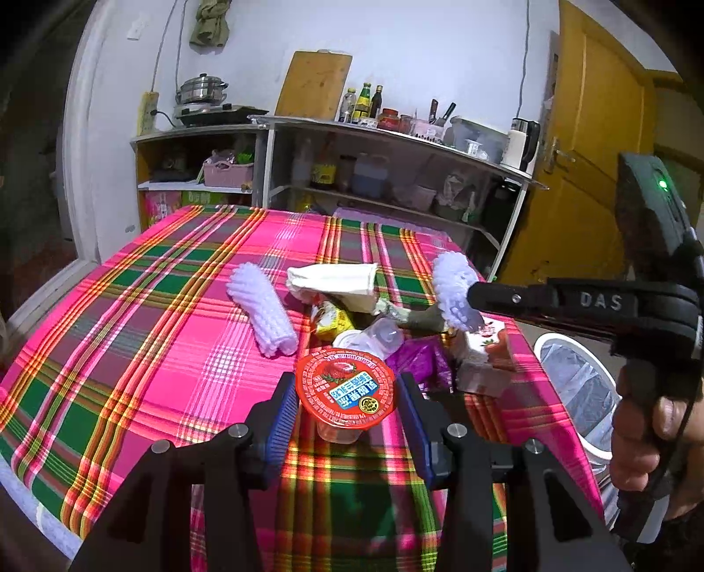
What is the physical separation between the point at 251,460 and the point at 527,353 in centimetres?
31.6

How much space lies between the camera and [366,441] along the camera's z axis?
165 mm

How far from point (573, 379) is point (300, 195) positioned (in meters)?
1.355

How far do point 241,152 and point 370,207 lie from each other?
0.662m

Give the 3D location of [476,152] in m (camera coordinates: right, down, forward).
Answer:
(0.479, -0.585, 0.811)

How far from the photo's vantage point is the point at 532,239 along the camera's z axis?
1.038 meters

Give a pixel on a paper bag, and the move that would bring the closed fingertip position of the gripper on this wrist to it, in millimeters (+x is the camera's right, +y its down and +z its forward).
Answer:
[335,282], offset (-12, -56, 97)

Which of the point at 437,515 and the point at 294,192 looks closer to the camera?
the point at 437,515

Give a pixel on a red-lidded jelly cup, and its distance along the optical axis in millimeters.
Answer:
(344, 387), 116 millimeters

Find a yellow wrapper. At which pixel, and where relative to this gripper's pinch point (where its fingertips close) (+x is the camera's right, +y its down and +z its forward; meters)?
(332,321), offset (-0.013, -0.024, 0.085)

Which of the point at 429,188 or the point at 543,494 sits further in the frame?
the point at 429,188

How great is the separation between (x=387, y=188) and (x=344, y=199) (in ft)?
0.718

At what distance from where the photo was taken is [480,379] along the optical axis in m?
0.199

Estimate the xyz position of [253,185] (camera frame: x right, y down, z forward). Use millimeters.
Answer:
(-369, -471, 924)

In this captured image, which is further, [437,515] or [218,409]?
[218,409]

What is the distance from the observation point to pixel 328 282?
9.01 inches

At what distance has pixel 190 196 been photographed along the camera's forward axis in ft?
3.317

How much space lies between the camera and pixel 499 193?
1.147 meters

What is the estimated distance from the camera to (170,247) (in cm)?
32.5

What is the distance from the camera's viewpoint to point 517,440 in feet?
0.563
